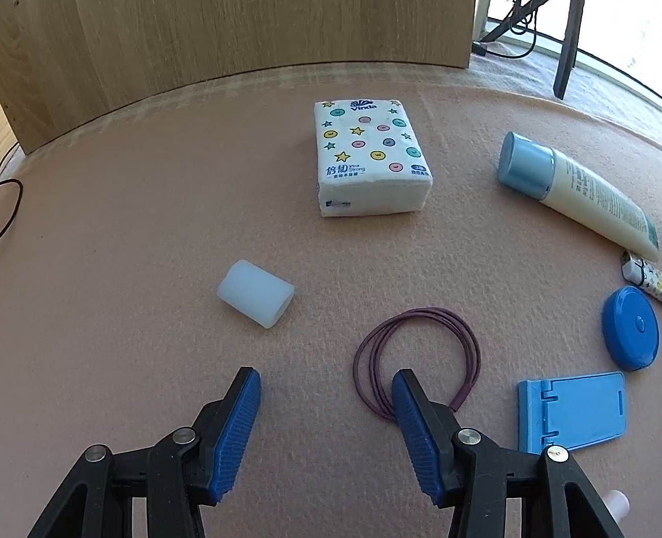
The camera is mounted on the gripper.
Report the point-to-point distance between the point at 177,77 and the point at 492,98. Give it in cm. 29.7cm
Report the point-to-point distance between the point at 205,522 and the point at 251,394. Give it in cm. 6.6cm
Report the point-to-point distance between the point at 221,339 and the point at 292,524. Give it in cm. 8.7cm
